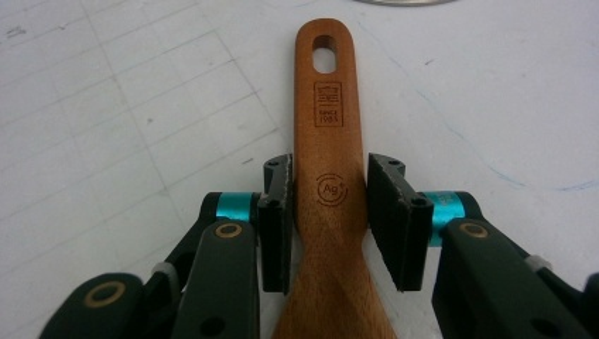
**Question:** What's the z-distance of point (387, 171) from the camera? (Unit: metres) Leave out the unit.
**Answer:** 0.080

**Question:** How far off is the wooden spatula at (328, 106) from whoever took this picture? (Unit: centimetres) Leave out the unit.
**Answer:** 10.3

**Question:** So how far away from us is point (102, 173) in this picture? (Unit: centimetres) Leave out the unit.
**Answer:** 11.5

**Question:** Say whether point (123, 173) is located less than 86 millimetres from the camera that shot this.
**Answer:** no

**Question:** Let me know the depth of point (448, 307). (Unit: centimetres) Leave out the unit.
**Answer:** 6.3

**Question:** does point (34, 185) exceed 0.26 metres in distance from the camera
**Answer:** no

